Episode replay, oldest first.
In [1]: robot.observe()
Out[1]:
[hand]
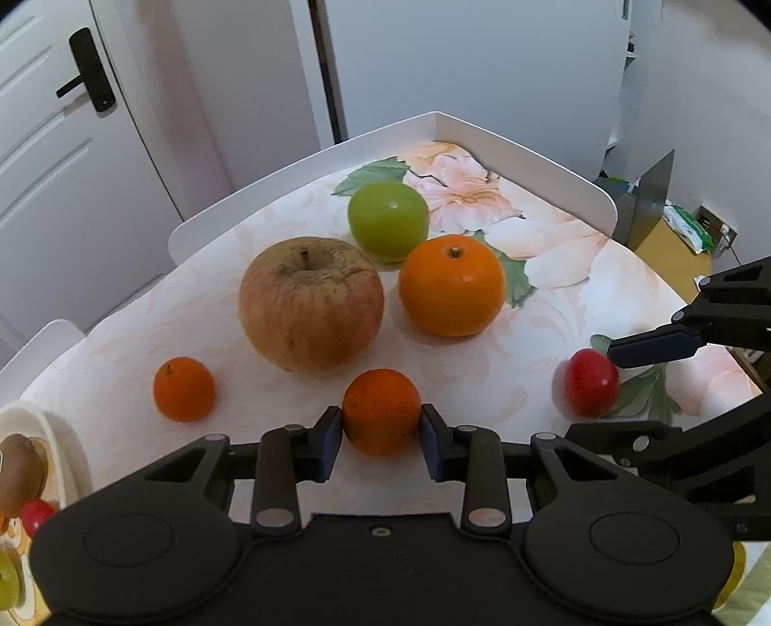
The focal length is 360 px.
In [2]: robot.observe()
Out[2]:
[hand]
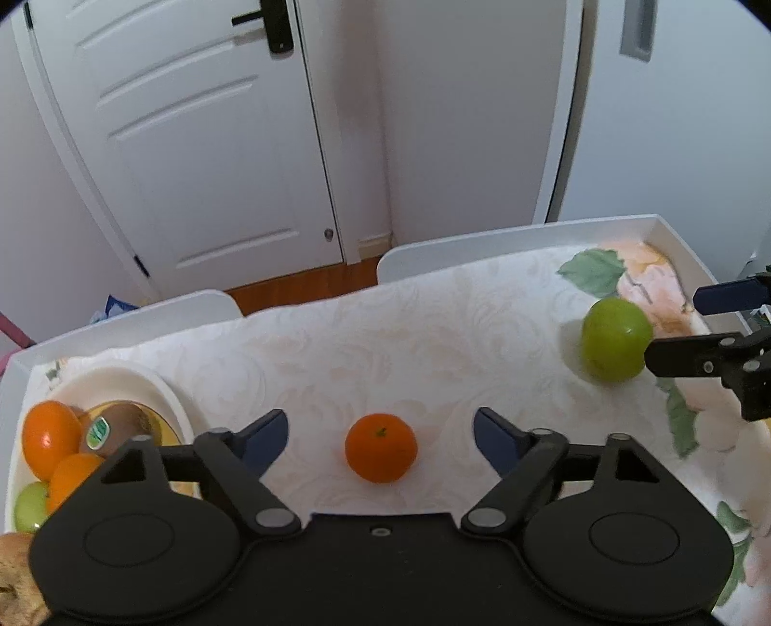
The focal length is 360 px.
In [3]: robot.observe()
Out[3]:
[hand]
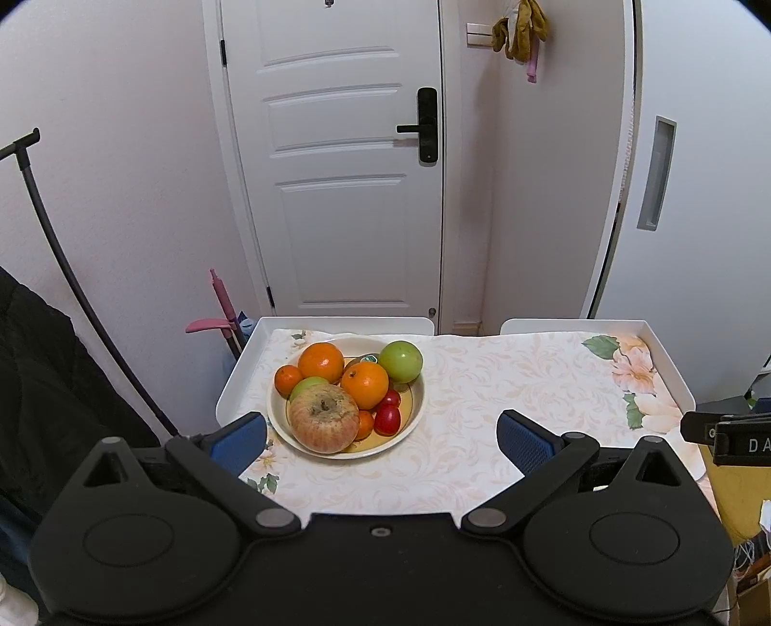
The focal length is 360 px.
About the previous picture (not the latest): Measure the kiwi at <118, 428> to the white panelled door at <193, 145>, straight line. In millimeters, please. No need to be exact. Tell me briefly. They're about 998 mm apart.
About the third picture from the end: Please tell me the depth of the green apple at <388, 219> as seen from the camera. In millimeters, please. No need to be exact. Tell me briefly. About 203 mm from the camera.
